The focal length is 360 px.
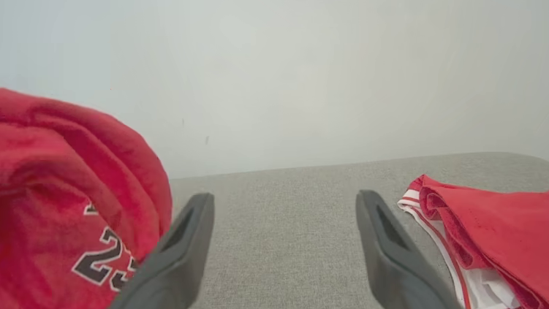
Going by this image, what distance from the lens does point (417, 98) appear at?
1.810 ft

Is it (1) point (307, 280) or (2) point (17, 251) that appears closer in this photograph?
(2) point (17, 251)

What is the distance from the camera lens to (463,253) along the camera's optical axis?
0.234m

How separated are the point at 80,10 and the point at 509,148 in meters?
0.691

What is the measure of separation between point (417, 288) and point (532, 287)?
0.163m

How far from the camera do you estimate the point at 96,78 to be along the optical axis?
58.4 centimetres

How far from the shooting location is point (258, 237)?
0.308 metres

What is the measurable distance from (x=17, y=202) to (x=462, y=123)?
0.575 metres

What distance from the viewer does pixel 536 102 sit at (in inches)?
21.13

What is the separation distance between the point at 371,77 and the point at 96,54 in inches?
16.31

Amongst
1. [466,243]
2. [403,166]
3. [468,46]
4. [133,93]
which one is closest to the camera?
[466,243]

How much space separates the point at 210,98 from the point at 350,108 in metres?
0.220

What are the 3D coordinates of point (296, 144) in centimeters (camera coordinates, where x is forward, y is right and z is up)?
(59.7, 3.7, 1.7)

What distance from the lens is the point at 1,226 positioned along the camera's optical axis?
6.72 inches

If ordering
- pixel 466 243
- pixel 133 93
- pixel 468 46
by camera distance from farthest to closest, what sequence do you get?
pixel 133 93 → pixel 468 46 → pixel 466 243

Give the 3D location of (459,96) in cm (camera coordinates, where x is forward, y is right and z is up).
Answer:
(54.5, 28.4, 8.9)

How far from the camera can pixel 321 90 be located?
1.841 feet

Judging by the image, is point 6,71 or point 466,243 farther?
point 6,71

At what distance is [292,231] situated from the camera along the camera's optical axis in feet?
1.020

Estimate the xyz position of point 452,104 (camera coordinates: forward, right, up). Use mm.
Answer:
(550, 276, 79)

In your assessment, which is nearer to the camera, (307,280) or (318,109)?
(307,280)

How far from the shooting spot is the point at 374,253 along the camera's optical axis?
0.088 metres

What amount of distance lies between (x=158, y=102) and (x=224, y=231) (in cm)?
33.5
